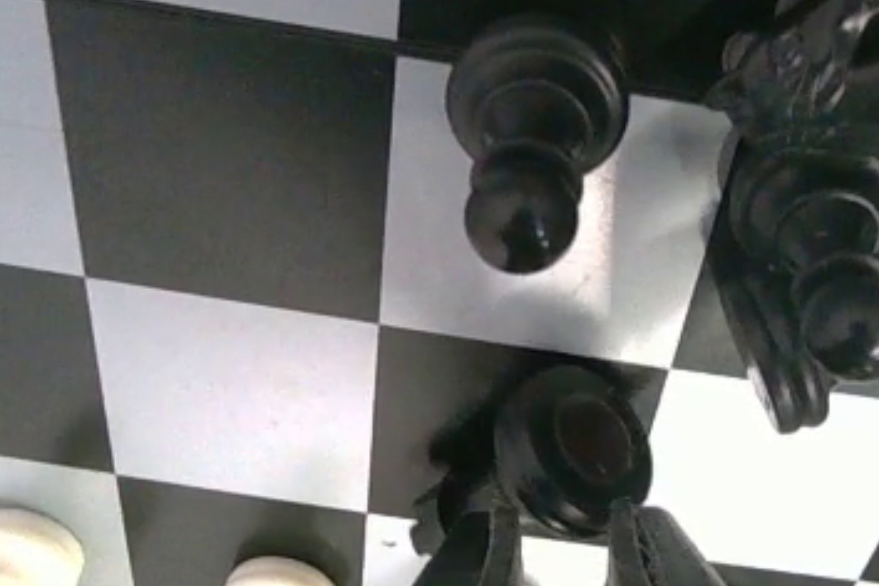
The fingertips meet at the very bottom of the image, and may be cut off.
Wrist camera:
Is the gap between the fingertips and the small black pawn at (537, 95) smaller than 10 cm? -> Yep
